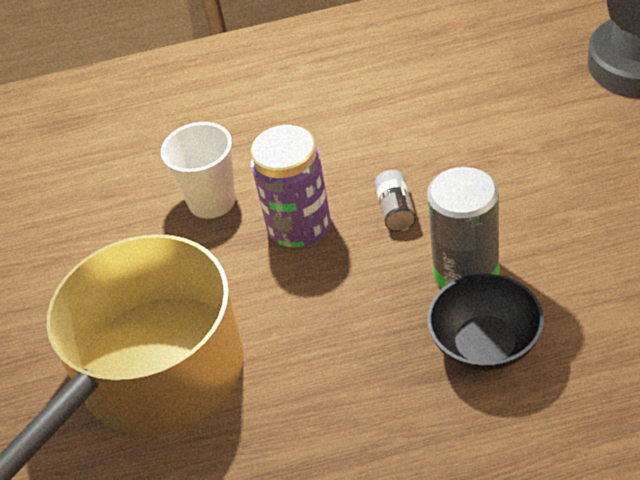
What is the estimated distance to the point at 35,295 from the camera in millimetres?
1132

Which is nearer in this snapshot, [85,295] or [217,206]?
[85,295]

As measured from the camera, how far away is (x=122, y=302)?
1.085m

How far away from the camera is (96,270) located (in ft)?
3.412

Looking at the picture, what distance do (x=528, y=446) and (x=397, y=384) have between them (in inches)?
5.32

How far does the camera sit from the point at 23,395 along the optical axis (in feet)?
3.426

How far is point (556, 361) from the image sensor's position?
99.1cm

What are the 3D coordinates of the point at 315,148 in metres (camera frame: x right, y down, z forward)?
(-0.005, -0.092, 1.066)

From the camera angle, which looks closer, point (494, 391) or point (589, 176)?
point (494, 391)

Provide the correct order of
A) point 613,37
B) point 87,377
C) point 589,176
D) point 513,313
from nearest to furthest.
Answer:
point 87,377 → point 513,313 → point 589,176 → point 613,37

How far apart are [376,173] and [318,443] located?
35.0 centimetres

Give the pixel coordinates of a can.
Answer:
[463,224]

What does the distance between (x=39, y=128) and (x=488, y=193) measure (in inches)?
24.27

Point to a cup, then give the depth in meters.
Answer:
(207, 182), 1.125 meters

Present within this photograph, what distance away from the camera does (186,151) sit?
1171 mm

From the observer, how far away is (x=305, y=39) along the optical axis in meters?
1.372

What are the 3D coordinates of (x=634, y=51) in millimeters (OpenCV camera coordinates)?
(356, -213, 1200)

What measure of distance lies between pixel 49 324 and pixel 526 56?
665mm

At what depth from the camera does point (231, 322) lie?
3.238 feet
